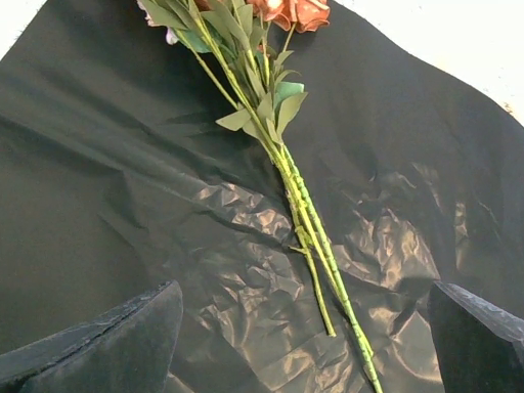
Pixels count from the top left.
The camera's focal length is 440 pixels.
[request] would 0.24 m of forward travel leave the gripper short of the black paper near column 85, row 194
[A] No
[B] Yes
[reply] [A]
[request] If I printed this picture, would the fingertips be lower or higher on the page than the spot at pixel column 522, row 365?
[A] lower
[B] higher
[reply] [B]
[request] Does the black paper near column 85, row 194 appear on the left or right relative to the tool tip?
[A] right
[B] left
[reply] [B]
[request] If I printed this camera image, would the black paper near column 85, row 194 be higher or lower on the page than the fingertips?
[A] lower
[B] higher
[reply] [B]
